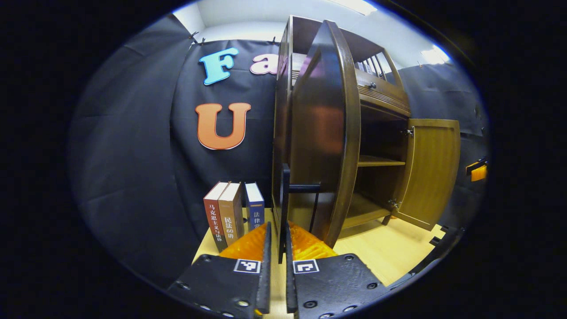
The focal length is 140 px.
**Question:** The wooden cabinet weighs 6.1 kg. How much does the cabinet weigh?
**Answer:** The cabinet weighs 6.1 kg.

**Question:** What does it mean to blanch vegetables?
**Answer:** Boil briefly, then cool in ice water

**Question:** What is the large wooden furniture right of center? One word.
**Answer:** Cabinet

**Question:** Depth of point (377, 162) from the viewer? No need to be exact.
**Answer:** It's roughly 395 mm from the lens.

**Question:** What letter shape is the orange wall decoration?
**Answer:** A letter U

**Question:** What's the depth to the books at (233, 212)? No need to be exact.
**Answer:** Around 325 mm.

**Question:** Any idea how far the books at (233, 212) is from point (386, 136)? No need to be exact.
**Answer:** Roughly 732 mm in a straight line.

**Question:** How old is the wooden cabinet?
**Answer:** Can't tell from the photo

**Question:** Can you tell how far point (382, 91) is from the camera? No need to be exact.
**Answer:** About 341 mm from the camera.

